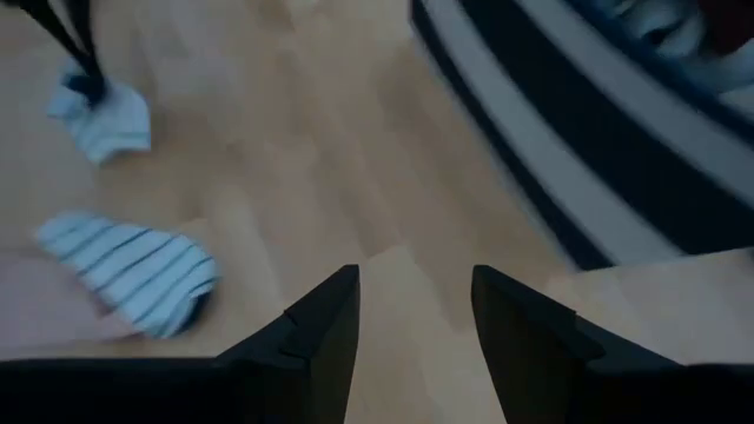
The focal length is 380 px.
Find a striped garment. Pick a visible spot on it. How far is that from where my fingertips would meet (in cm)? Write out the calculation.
Where the fingertips would meet: at (418, 280), depth ≈ 10.9 cm
Striped garment: at (147, 270), depth ≈ 33.0 cm
Forward = object depth - fingertip depth = 33.0 - 10.9 = 22.1 cm
Right of the fingertips ≈ -21.3 cm
Down from the fingertips ≈ 2.9 cm
Straight-line distance = √(forward² + right² + down²) = √(22.1² + (-21.3)² + 2.9²) = 30.8 cm
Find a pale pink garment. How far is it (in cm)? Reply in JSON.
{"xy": [53, 313], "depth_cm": 33.6}
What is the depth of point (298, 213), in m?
0.383
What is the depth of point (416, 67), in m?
0.453
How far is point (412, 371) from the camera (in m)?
0.341
